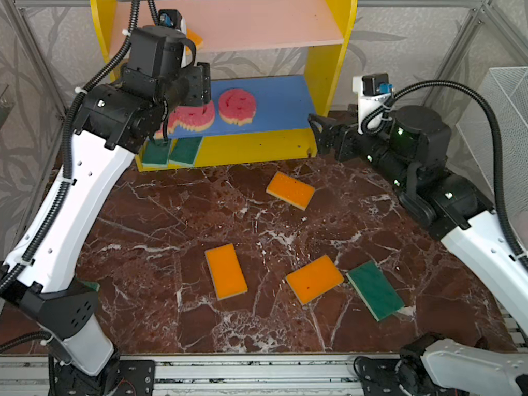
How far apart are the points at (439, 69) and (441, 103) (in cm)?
11.2
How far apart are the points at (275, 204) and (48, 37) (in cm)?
78.0
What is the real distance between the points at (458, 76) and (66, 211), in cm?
113.7
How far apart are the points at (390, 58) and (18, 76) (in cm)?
106.8
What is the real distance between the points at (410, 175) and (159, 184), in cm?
69.3
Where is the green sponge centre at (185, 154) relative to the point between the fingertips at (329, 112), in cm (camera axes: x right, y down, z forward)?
-31.0, 8.8, 39.2
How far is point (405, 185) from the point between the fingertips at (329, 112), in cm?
20.8
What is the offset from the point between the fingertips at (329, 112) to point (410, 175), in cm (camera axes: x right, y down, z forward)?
6.9, 10.1, -16.9
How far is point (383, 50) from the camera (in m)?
1.118
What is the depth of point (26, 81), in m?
1.077
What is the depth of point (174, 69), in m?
0.499
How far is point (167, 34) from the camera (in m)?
0.481
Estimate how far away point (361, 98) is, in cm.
59.4
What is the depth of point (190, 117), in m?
0.967
